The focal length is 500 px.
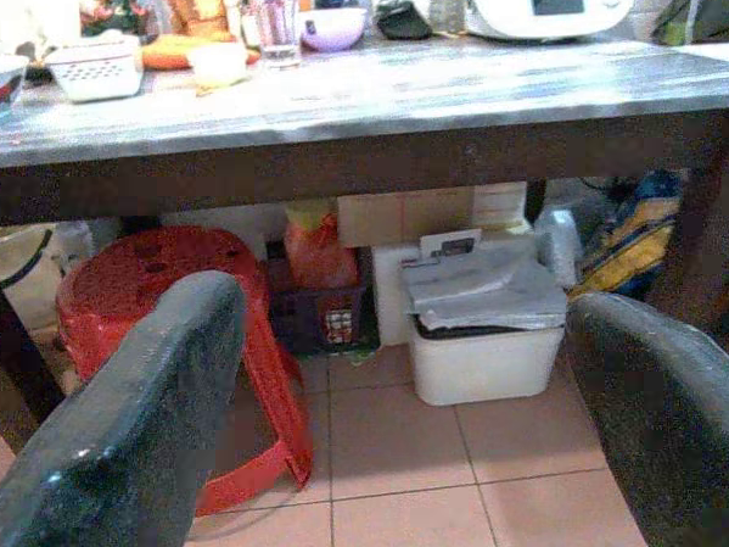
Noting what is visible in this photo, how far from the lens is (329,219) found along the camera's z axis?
3.697 ft

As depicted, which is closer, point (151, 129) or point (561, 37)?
point (151, 129)

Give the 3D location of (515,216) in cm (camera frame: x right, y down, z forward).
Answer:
(35.2, -13.3, 115.2)

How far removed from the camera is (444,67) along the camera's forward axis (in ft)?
2.25

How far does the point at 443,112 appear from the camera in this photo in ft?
1.62

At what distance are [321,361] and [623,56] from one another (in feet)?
2.95

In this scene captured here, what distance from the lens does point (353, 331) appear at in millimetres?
1247

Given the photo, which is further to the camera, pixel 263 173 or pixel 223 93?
pixel 223 93

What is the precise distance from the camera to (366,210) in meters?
1.07

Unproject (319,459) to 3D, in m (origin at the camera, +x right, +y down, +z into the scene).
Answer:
(-0.090, 0.373, 0.997)

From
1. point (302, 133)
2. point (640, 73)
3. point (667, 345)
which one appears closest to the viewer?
point (667, 345)

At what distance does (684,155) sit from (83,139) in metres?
0.66

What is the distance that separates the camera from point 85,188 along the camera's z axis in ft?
1.81

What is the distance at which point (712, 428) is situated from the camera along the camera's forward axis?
0.06 metres

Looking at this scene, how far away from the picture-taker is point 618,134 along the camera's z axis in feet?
1.76

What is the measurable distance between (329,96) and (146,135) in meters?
0.21

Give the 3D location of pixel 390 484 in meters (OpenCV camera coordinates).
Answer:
(0.049, 0.400, 0.942)

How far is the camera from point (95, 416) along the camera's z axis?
6.0cm

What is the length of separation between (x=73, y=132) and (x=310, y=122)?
261 millimetres

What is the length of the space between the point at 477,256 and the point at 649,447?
1.03 meters

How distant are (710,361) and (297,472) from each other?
0.93 metres

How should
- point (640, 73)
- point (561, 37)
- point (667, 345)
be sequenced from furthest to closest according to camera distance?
point (561, 37), point (640, 73), point (667, 345)

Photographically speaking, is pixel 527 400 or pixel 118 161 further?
pixel 527 400
